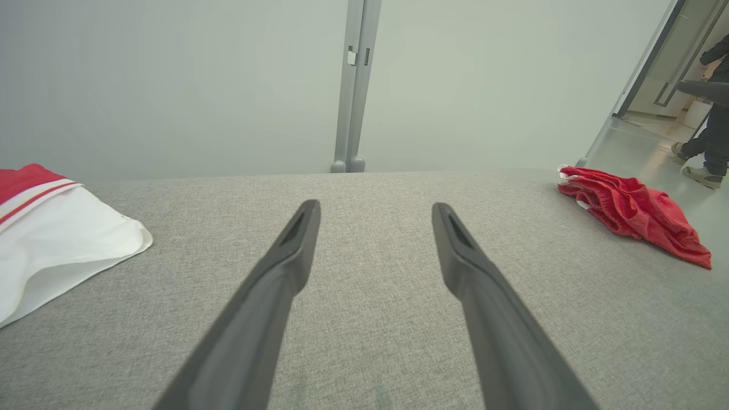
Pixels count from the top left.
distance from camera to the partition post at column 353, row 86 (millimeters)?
612 mm, roughly.

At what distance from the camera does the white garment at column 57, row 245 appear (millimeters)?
Its depth is about 185 mm.

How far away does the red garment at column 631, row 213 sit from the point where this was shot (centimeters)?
Looks like 31 cm.

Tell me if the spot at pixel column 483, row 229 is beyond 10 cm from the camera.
Yes.

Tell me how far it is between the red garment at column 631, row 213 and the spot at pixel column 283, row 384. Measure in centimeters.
Around 41 cm, point to point.

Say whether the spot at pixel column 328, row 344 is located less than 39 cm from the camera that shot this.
Yes.

